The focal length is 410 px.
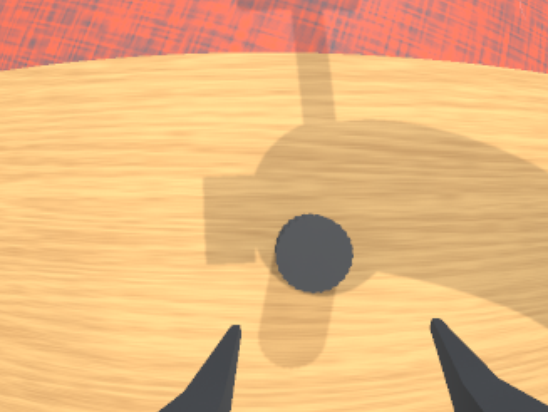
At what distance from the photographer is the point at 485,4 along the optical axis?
19.4 centimetres

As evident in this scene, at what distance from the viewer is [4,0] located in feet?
0.64

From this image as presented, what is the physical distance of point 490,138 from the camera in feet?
0.64

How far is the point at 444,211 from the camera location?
19.6 centimetres

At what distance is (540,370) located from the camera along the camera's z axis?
19.8cm

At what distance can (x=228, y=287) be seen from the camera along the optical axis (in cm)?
19.7

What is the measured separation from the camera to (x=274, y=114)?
0.640ft
